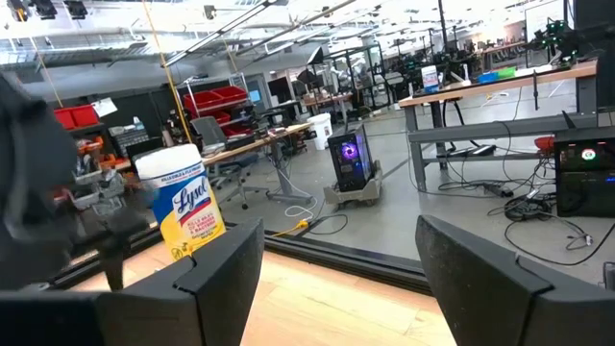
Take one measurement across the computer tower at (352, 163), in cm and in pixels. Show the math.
Real size ~ 47.8 cm
Endpoints: (346, 133), (358, 189)
Size in pixels = sqrt((358 - 346)**2 + (189 - 133)**2) = 57 px
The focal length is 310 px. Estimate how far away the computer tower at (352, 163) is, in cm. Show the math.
Depth = focal length * real size / size in pixels = 310 * 47.8 / 57 = 260.0 cm
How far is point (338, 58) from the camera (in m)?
4.719
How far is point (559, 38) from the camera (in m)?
2.028
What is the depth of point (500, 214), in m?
1.997
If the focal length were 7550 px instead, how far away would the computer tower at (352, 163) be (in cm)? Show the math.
Depth = focal length * real size / size in pixels = 7550 * 47.8 / 57 = 6331.4 cm
